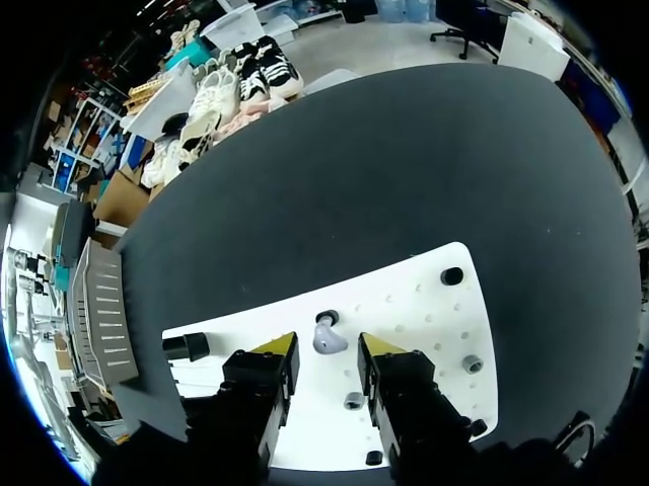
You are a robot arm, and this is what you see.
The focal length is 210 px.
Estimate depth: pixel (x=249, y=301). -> Maybe 15.9 cm.
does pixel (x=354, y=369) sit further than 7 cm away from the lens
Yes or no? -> Yes.
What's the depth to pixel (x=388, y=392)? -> That's 6.6 cm.
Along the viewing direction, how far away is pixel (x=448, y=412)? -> The camera is 4.8 cm from pixel (x=448, y=412).
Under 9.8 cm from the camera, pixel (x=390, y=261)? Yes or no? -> No.
